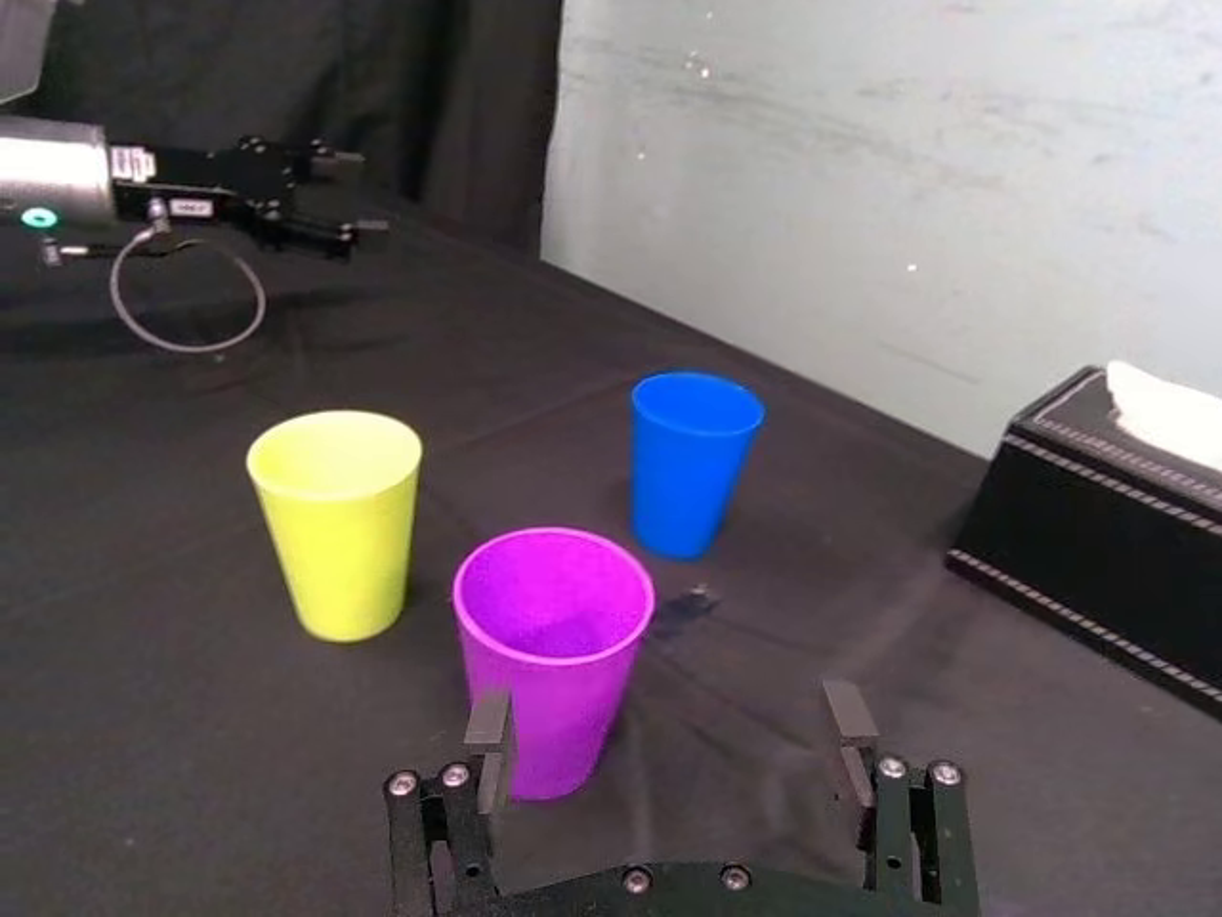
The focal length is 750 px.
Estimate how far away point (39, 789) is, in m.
0.25
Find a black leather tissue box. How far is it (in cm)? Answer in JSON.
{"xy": [1127, 522], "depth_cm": 34.1}
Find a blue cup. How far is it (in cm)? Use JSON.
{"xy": [695, 463], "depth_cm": 35.1}
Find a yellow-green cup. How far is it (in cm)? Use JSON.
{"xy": [338, 522], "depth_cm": 27.1}
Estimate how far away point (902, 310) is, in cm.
79.7
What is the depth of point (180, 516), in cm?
37.2
